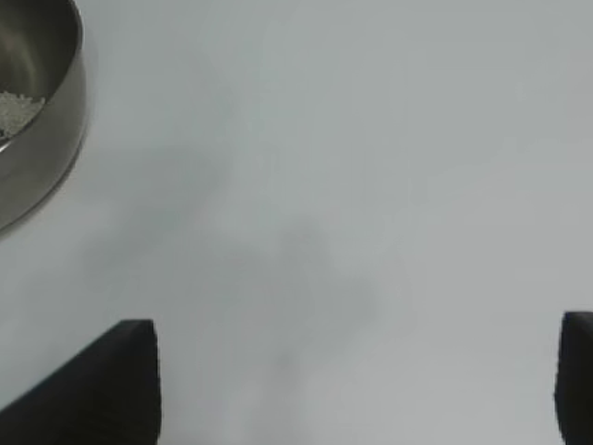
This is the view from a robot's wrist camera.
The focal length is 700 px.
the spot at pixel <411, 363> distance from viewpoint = 33.8 centimeters
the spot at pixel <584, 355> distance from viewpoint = 10.7 centimeters
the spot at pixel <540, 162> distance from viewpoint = 41.4 centimeters
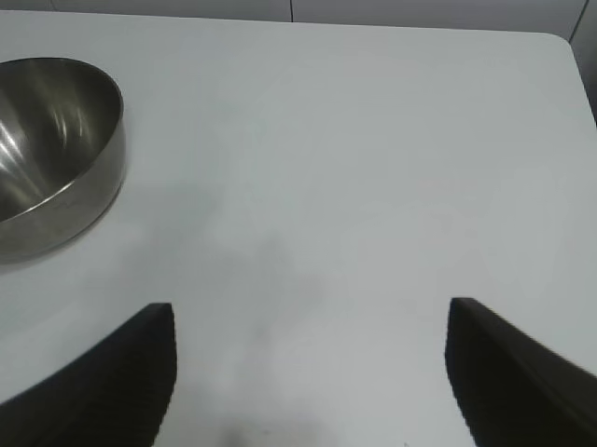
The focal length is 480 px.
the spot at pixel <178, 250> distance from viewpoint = 38.5 centimeters
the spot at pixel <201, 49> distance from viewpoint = 58.7 centimeters
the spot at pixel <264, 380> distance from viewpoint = 31.5 centimeters
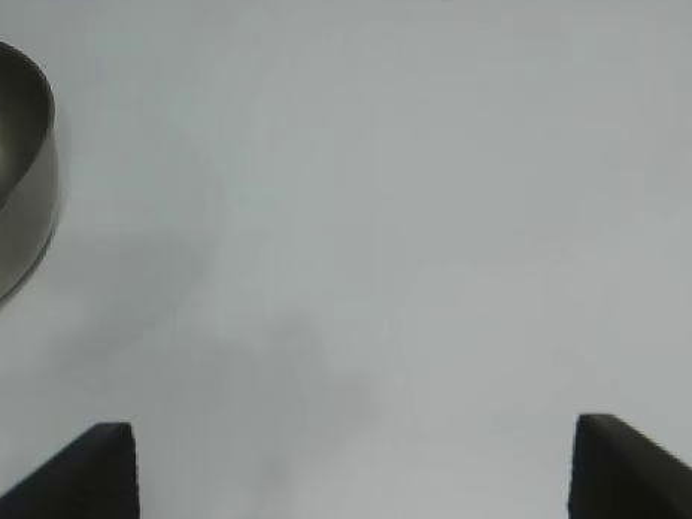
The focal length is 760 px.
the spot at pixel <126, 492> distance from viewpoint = 11.4 centimeters
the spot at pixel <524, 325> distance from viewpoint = 39.1 centimeters
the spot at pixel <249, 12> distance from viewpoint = 59.6 centimeters
